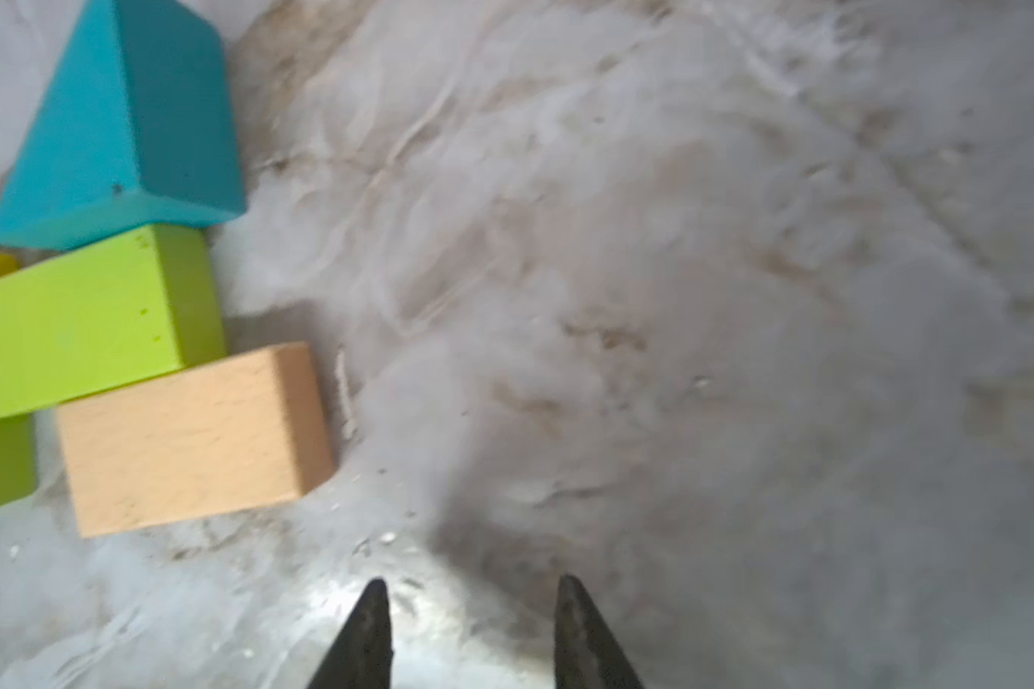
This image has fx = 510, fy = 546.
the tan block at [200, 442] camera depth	4.2in.
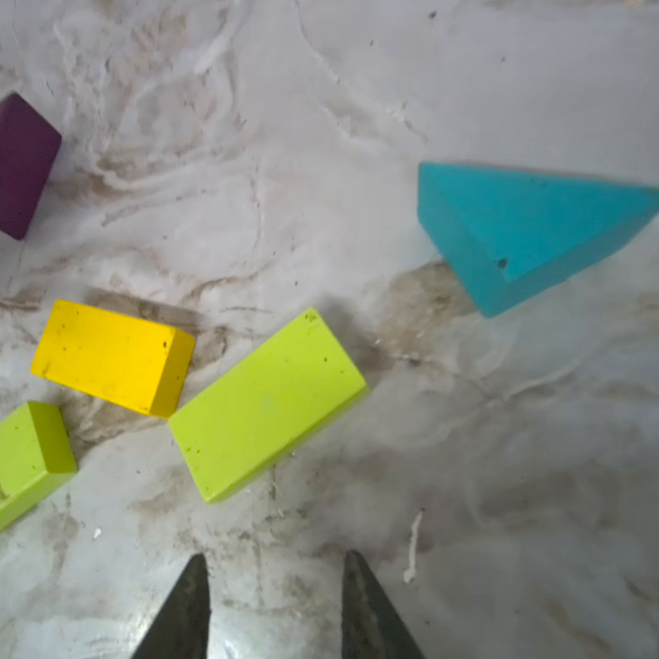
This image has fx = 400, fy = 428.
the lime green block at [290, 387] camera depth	4.7in.
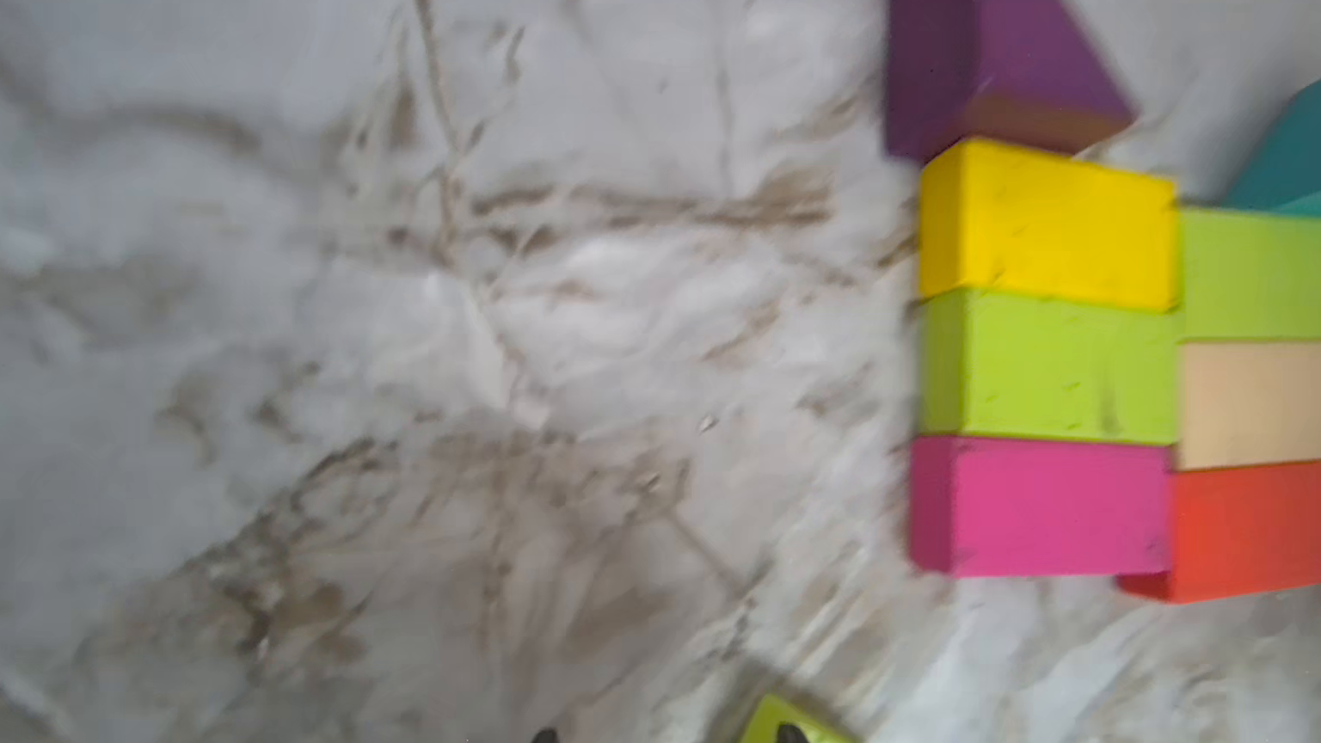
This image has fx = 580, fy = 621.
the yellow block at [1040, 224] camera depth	5.1in.
